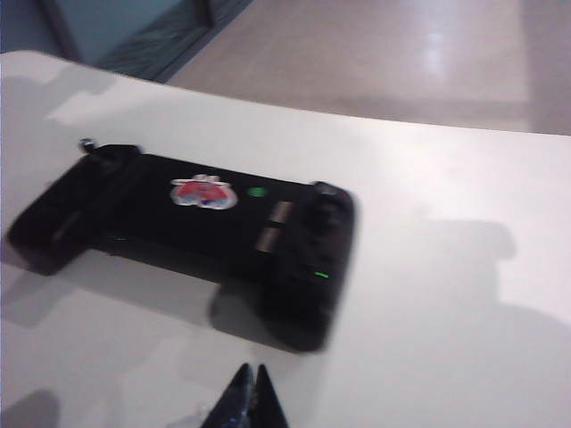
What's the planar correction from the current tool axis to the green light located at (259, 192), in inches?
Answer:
Left: 0.7in and down: 2.1in
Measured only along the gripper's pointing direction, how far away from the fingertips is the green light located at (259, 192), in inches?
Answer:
Approx. 7.4in
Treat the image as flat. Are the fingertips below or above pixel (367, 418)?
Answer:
Above
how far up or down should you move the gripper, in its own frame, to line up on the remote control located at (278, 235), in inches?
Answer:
Down: 2.3in
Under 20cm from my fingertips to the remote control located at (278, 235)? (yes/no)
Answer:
Yes
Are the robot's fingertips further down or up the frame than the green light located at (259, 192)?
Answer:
Down
